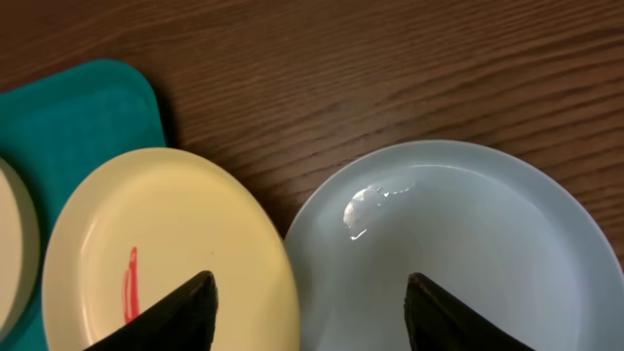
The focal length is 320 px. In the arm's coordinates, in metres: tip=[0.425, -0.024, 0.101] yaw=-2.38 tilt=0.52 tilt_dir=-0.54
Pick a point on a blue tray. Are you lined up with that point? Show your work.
Blue tray: at (79, 117)
Where the gripper would land: (334, 242)
Gap right in the picture ≈ -0.197 m
Gap up in the picture ≈ 0.087 m
Picture right, in the arm's axes = (cos(yaw), sin(yaw)) = (cos(-2.38), sin(-2.38)) = (-0.724, -0.690)
Picture up, in the arm's axes = (-sin(yaw), cos(yaw)) = (0.690, -0.724)
Move = gap right × picture right + gap up × picture up = -0.197 × (-0.724, -0.690) + 0.087 × (0.690, -0.724) = (0.203, 0.073) m
New position = tip + move = (0.425, -0.024) + (0.203, 0.073) = (0.628, 0.049) m
Distance to move = √(0.203² + 0.073²) = 0.216 m
Lined up (within 0.02 m)? 0.216 ≥ 0.02, so no
